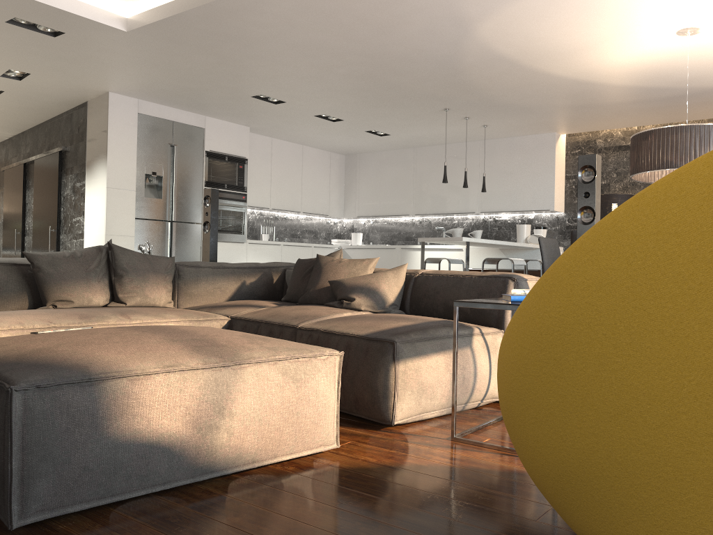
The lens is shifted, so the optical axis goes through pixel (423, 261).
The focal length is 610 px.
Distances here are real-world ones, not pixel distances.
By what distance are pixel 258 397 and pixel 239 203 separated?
6.47 meters

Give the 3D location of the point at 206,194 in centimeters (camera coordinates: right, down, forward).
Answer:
(-171, -52, 481)

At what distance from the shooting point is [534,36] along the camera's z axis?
15.6 feet

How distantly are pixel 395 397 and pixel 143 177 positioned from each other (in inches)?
218

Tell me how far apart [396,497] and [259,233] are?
25.2ft

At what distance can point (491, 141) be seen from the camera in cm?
858

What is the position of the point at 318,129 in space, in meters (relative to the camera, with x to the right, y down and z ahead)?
(-1.41, -1.77, 8.23)

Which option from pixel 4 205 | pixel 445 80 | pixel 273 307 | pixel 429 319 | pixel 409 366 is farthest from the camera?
pixel 4 205

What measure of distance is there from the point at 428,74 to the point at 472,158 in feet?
10.1

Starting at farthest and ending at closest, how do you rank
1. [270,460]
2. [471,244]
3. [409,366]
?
[471,244] → [409,366] → [270,460]

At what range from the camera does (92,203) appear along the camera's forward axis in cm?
683

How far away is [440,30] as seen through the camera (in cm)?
469

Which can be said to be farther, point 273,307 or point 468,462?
point 273,307

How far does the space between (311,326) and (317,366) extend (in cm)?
87

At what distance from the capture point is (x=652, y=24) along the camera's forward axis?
4.46 m

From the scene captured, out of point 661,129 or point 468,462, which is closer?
point 468,462

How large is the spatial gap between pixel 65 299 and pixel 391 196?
6.50 m

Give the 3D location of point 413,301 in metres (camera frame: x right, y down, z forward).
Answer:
(-0.06, 0.24, 3.57)

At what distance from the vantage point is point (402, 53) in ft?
17.1

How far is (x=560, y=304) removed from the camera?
101cm

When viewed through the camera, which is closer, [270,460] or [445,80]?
[270,460]

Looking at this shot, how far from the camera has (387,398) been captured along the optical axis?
102 inches

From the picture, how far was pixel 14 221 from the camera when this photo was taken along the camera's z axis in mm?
8846
